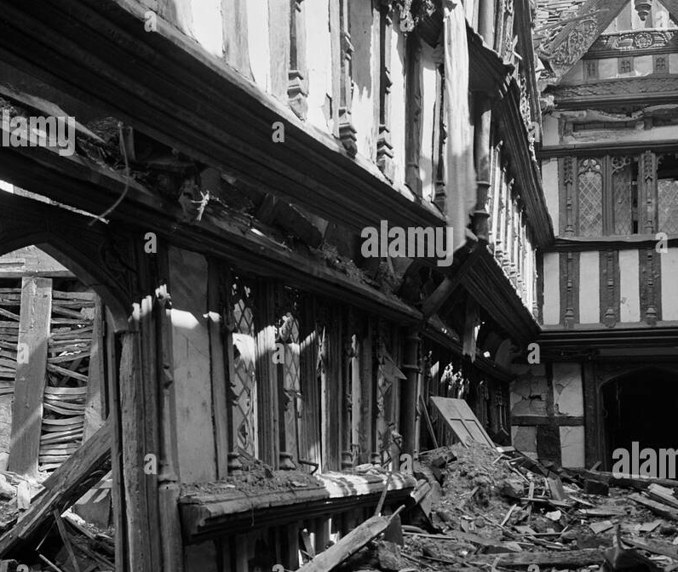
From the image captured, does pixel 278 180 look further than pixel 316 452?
No

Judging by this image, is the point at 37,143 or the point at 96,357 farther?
the point at 96,357

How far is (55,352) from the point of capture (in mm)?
10697

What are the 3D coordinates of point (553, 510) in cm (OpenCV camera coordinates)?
(208, 218, 1059)

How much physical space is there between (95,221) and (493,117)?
27.6 feet

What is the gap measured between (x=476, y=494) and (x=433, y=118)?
141 inches

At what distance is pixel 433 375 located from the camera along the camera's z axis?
1215 centimetres

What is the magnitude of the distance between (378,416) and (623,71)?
11694mm

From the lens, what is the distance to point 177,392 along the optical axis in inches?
232

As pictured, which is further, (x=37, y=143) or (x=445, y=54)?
(x=445, y=54)

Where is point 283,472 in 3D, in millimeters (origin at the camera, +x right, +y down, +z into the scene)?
(-357, 1202, 7117)

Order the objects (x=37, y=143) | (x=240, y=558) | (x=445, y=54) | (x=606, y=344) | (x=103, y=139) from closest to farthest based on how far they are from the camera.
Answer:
1. (x=37, y=143)
2. (x=103, y=139)
3. (x=240, y=558)
4. (x=445, y=54)
5. (x=606, y=344)

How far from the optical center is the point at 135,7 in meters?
4.31

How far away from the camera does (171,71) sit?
4821mm

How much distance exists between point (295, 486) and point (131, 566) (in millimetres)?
1665

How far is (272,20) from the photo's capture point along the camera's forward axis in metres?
6.27

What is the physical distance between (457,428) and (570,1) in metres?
11.8

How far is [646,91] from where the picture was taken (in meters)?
18.8

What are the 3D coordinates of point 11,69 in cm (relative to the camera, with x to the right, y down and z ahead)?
(-135, -90, 463)

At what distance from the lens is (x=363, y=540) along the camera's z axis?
279 inches

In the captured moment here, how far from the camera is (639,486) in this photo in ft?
43.3

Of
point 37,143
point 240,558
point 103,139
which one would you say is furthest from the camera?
point 240,558

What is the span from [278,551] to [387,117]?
3437 mm
